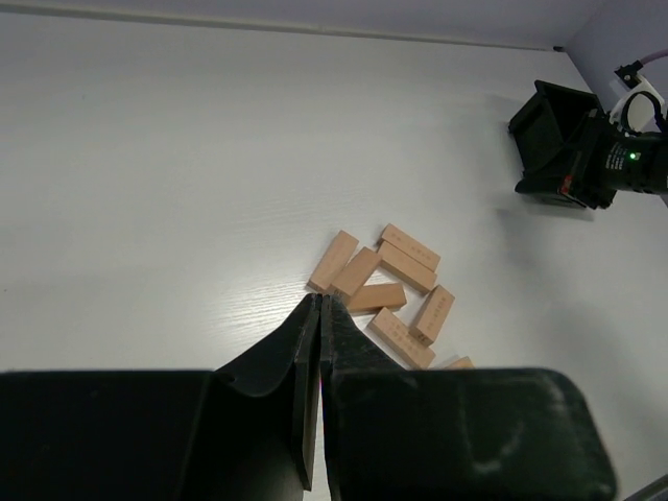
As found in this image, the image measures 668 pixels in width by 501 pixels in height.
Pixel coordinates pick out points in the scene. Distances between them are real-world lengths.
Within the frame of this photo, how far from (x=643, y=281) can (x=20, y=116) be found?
826 millimetres

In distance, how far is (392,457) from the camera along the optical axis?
2.9cm

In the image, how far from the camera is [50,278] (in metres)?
0.36

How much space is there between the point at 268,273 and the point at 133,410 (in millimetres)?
398

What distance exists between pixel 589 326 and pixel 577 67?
1.927 ft

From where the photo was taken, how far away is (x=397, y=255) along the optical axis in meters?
0.47

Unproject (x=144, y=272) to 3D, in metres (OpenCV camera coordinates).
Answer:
(-0.183, 0.016, 0.387)

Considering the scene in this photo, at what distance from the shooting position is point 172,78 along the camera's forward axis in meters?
0.49

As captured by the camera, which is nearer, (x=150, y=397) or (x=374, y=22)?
(x=150, y=397)

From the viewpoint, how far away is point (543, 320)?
51.3 cm

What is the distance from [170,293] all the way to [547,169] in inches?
18.17

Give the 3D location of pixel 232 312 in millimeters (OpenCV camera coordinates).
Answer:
(-102, 55, 397)

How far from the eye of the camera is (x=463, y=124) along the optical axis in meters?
0.63

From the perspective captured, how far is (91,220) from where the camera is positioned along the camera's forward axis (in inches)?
15.42

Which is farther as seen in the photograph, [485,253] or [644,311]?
[644,311]

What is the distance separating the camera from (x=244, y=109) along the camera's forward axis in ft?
1.66

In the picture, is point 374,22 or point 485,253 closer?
point 485,253
